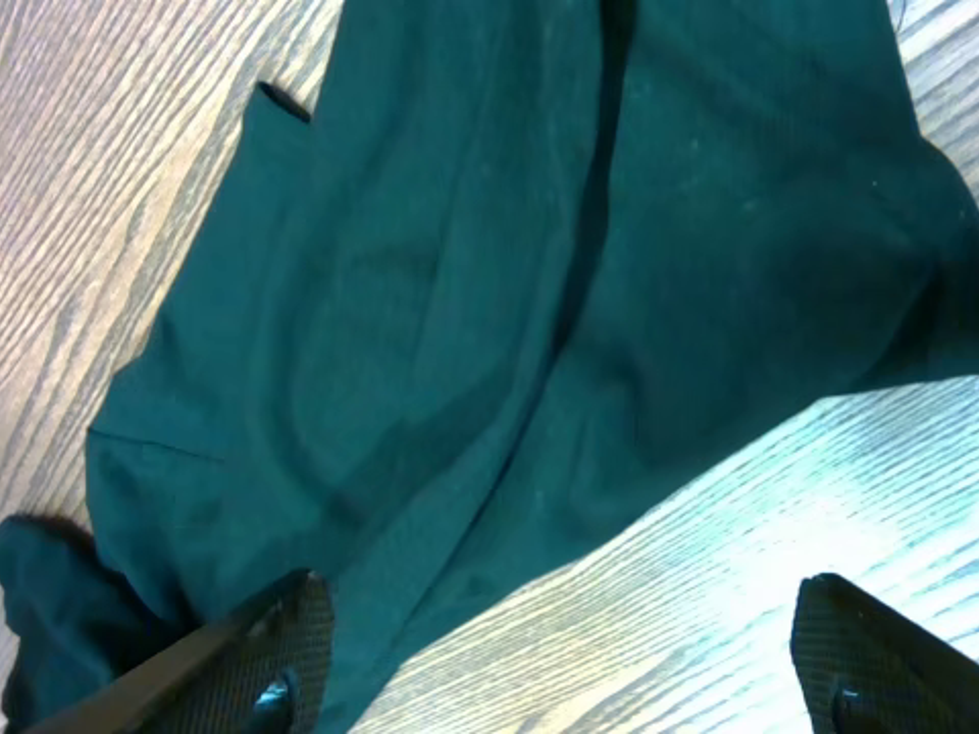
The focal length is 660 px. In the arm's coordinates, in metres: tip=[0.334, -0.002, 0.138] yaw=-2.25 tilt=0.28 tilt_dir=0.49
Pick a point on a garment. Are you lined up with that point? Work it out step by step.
Garment: pixel (604, 233)
Going straight down, the gripper lands at: (671, 341)
Offset right in the picture: about -0.025 m
Offset up in the picture: about 0.035 m
Picture right, in the arm's axes = (cos(yaw), sin(yaw)) = (cos(-2.25), sin(-2.25)) = (-0.628, -0.778)
Picture up, in the arm's axes = (-sin(yaw), cos(yaw)) = (0.778, -0.628)
Move = offset right * picture right + offset up * picture up = -0.025 * (-0.628, -0.778) + 0.035 * (0.778, -0.628) = (0.043, -0.003) m
Target = tip + move = (0.334, -0.002) + (0.043, -0.003) = (0.377, -0.005) m
Distance to move = sqrt(0.043^2 + (-0.003)^2) = 0.043 m
Lined up (within 0.02 m)? 0.043 >= 0.02, so no
